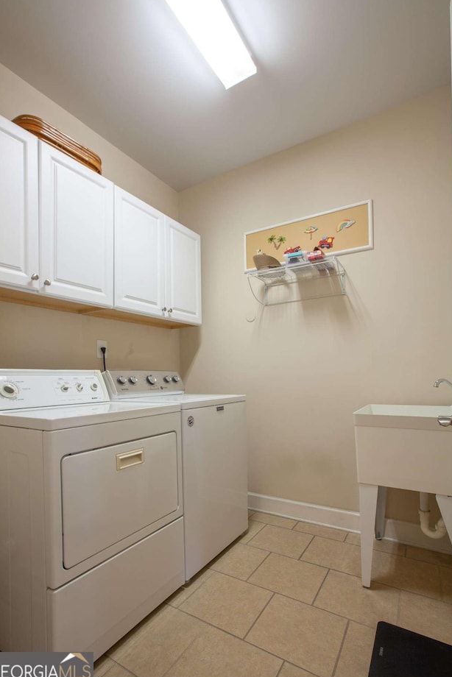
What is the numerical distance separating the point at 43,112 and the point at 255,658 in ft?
9.12

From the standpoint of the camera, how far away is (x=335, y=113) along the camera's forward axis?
2.18 meters

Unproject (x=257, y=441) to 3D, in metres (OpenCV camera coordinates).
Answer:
(0.23, 0.76, 2.56)

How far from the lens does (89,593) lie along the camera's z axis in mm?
1165

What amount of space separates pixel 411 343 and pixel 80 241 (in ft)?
6.41

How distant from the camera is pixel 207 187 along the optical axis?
2911mm

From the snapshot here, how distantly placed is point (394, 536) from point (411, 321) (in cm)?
126

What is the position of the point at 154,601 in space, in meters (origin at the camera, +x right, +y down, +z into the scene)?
(-0.30, 1.10, 1.45)

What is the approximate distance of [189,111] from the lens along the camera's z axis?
212 cm

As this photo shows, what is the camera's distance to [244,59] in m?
1.72

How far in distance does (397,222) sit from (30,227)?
2.02 meters

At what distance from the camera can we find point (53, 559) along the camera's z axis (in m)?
1.07

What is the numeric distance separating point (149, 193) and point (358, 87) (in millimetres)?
1610

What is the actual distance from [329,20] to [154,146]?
130 cm

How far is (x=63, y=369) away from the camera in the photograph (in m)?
1.87

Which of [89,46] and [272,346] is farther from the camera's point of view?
[272,346]

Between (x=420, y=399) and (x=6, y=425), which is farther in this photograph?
(x=420, y=399)

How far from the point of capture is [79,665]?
3.61 ft

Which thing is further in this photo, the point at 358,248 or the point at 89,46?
the point at 358,248

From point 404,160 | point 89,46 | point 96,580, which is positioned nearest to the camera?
point 96,580

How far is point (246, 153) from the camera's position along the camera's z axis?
2565 mm

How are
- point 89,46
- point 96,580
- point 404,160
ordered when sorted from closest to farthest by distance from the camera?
1. point 96,580
2. point 89,46
3. point 404,160

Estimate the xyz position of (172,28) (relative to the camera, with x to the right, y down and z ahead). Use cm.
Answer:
(-25, -147, 161)
